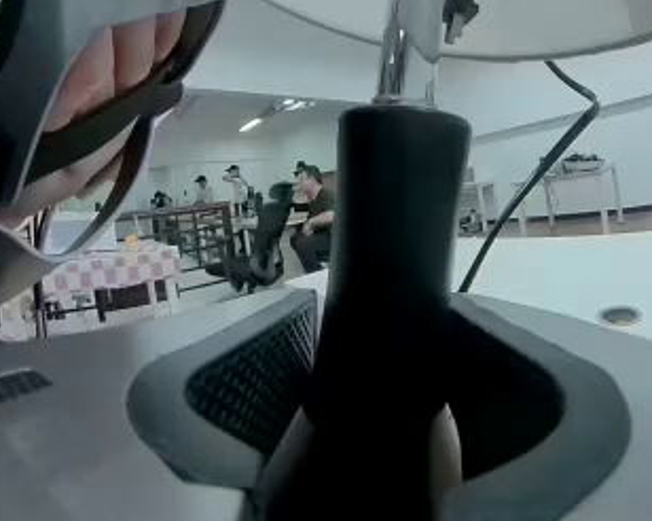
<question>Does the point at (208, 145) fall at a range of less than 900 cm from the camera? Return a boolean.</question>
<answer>True</answer>
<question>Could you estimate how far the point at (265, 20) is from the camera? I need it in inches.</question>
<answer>About 129 in.</answer>
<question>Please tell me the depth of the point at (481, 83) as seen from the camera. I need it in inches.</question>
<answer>About 160 in.</answer>
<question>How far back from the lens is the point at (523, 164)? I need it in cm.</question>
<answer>About 407 cm.</answer>
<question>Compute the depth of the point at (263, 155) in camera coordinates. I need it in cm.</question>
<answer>About 516 cm.</answer>
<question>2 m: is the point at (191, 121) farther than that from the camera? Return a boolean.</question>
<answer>True</answer>
